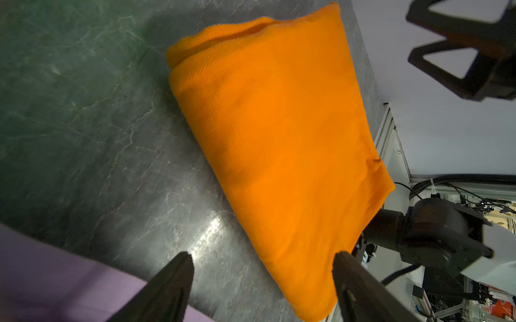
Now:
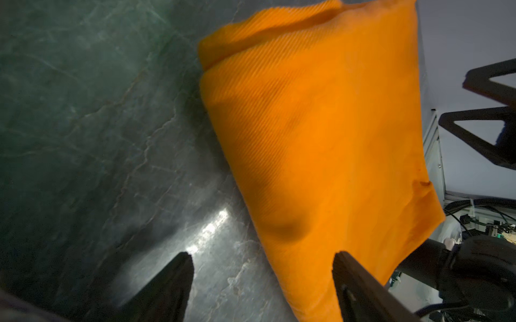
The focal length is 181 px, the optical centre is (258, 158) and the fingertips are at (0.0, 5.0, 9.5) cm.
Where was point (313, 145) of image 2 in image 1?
[258, 121]
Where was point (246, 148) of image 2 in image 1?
[206, 122]
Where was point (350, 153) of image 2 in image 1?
[295, 131]
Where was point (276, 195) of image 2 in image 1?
[233, 157]
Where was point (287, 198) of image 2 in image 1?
[242, 159]
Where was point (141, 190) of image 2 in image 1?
[129, 166]
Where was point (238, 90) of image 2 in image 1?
[195, 79]
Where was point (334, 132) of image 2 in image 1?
[276, 113]
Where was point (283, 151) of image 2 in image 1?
[234, 122]
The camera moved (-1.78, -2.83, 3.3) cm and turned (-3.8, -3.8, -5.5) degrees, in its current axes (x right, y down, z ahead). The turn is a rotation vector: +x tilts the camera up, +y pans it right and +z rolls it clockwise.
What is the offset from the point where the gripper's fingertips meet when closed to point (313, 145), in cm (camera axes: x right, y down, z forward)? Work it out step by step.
In image 1: (258, 121)
Lens distortion: small
Without the rotation = (258, 121) rotated by (3.8, 3.8, 5.5) degrees = (274, 109)
Disparity in x = 274 - 313 = -39 px
Pixels from centre = 274 - 258 = 16 px
Depth = (focal length * move right - pixels from centre * move ahead) / disparity = (181 * (-1.78) - 16 * 3.3) / (-39) = (-322.18 - 52.8) / (-39) = -374.98 / (-39) = 9.6 cm
Right of the camera = (x - centre x) * depth / focal length = (313 - 258) * 9.6 / 181 = 2.9 cm
Down from the camera = (y - centre y) * depth / focal length = (145 - 158) * 9.6 / 181 = -0.7 cm
Offset = (right, down, depth) - fingertips = (2.9, -0.7, 9.6) - (0.0, 5.0, 9.5) = (2.9, -5.7, 0.1) cm
Between the fingers? no
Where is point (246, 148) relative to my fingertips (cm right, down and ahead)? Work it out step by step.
In image 1: (206, 122)
Lens distortion: small
Without the rotation = (206, 122) rotated by (3.8, 3.8, 5.5) degrees = (222, 106)
Disparity in y = 106 - 148 = -42 px
Pixels from centre = 106 - 158 = -52 px
Depth = (focal length * move down - pixels from centre * move ahead) / disparity = (181 * (-2.83) - (-52) * 3.3) / (-42) = (-512.23 - (-171.6)) / (-42) = -340.63 / (-42) = 8.1 cm
Right of the camera = (x - centre x) * depth / focal length = (246 - 258) * 8.1 / 181 = -0.5 cm
Down from the camera = (y - centre y) * depth / focal length = (148 - 158) * 8.1 / 181 = -0.4 cm
Offset = (right, down, depth) - fingertips = (-0.5, -0.4, 8.1) - (0.0, 5.0, 9.5) = (-0.5, -5.4, -1.4) cm
Between the fingers? no
